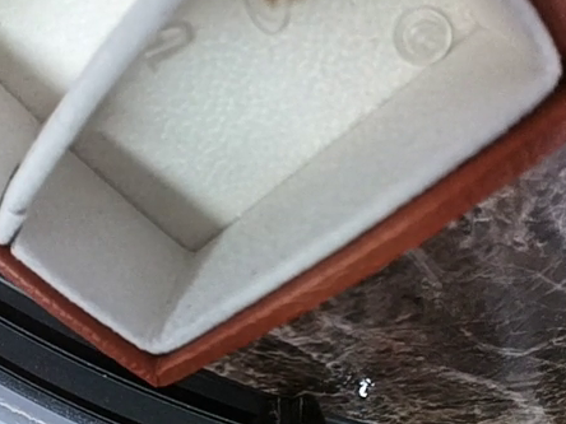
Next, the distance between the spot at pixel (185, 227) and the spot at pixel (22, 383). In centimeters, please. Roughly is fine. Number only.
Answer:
10
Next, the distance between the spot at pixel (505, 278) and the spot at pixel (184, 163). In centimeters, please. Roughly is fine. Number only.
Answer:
5
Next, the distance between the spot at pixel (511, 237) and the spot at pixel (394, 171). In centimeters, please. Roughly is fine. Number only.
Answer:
4
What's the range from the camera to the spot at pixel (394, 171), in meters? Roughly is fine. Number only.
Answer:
0.04
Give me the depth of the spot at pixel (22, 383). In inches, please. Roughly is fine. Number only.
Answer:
4
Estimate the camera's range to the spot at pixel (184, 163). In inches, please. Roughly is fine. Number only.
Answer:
2
